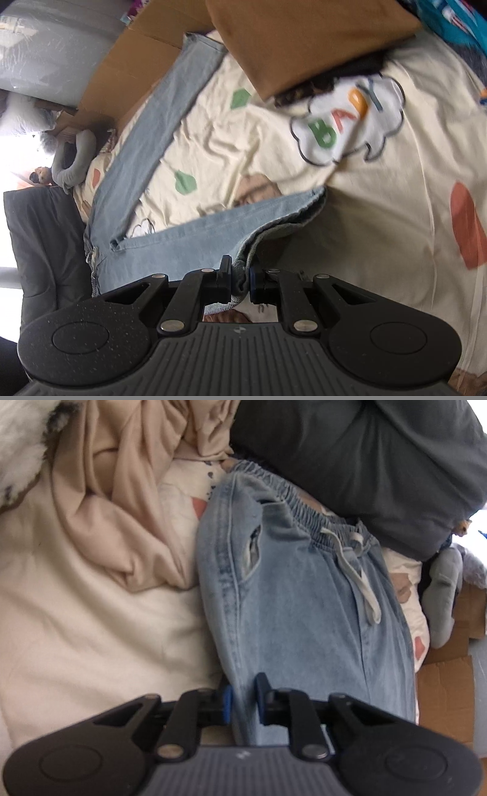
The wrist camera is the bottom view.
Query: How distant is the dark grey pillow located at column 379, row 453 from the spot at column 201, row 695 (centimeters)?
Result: 39.4 cm.
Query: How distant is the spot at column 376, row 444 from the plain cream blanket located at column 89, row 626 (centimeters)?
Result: 40.7 cm.
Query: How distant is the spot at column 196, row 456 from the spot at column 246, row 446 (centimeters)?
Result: 12.1 cm.
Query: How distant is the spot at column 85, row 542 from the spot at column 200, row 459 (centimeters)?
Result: 13.8 cm.
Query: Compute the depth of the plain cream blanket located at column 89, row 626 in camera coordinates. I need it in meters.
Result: 0.114 m.
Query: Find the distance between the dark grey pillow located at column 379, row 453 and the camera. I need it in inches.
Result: 11.2 in.
